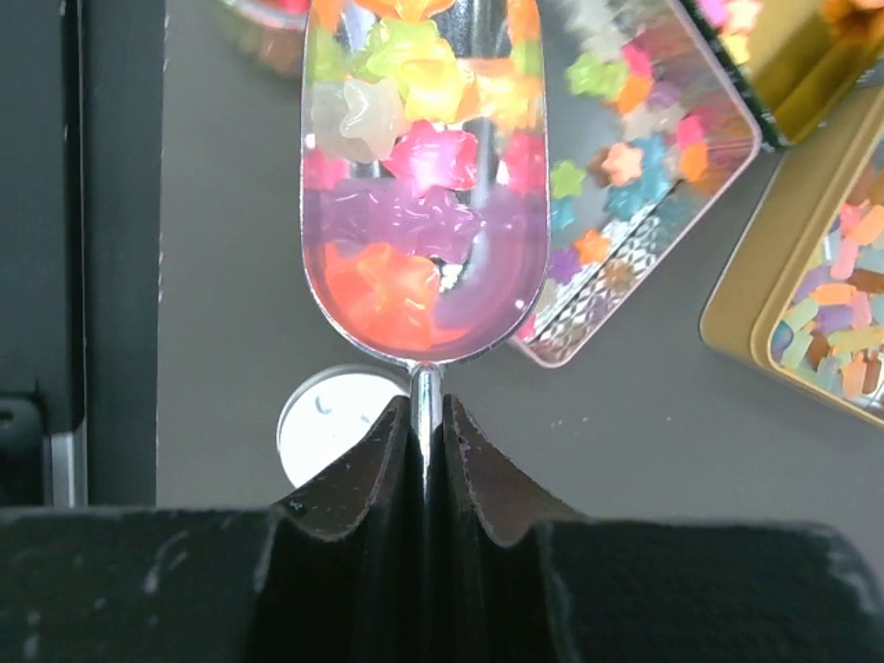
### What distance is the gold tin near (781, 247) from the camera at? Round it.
33 centimeters.

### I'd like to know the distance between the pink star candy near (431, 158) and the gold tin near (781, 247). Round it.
30 centimeters.

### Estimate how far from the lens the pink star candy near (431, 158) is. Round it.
11 centimeters.

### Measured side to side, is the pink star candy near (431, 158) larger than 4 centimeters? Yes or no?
No.

